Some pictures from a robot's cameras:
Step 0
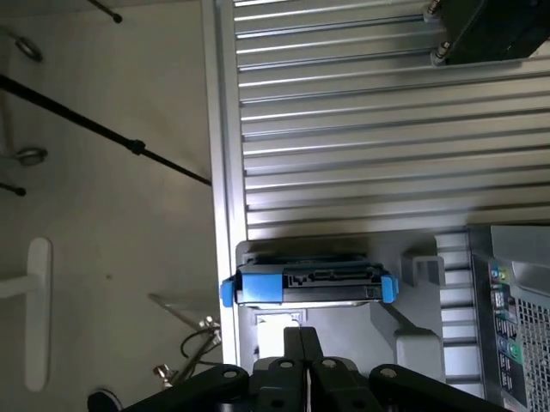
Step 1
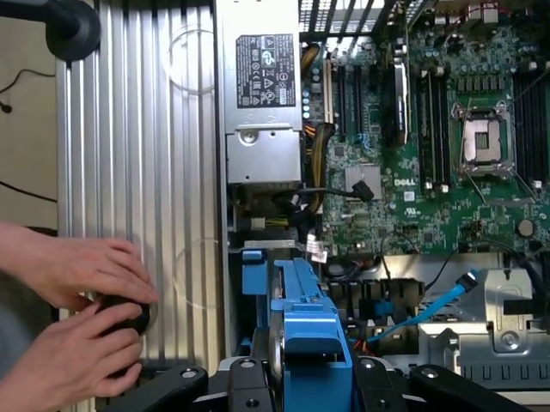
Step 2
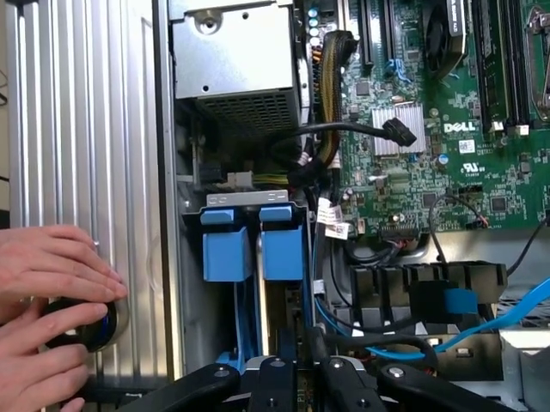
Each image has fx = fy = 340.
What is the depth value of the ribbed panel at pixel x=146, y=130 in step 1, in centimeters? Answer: 47 centimeters
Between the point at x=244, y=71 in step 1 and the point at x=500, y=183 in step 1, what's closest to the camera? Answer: The point at x=244, y=71 in step 1
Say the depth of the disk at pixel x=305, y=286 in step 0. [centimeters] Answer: 22 centimeters
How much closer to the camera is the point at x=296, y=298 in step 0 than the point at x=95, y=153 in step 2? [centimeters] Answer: 15 centimeters
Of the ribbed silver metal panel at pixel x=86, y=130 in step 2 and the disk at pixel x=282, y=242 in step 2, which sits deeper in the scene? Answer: The ribbed silver metal panel
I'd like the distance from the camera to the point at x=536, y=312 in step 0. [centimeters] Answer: 27 centimeters
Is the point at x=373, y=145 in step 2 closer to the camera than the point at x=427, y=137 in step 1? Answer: Yes
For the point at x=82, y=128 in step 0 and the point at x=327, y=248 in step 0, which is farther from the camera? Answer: The point at x=82, y=128 in step 0
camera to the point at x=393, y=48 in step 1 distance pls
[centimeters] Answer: 38 centimeters
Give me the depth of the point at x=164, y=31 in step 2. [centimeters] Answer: 18 centimeters
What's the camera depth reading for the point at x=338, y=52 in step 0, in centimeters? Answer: 38 centimeters
